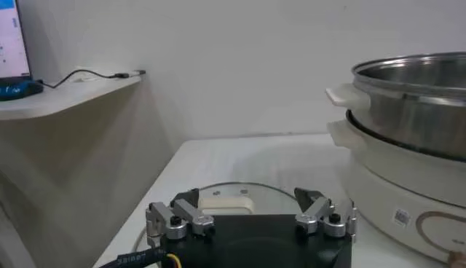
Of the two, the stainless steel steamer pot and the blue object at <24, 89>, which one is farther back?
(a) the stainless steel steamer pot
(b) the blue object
(b) the blue object
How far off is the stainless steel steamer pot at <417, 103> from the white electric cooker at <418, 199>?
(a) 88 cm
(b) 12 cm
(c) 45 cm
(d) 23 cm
(b) 12 cm
